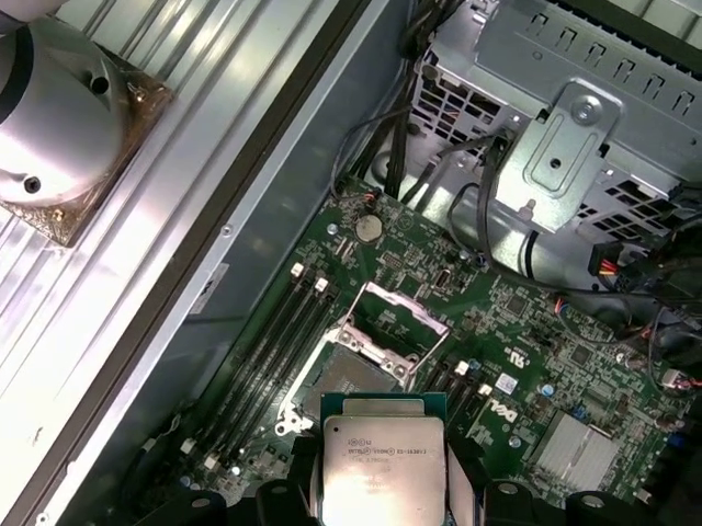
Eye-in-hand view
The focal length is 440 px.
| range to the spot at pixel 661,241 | 0.237 meters |
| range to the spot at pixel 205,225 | 0.180 meters |
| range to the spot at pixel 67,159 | 0.322 meters |
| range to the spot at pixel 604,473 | 0.299 meters |
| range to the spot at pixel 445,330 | 0.266 meters |
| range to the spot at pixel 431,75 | 0.268 meters |
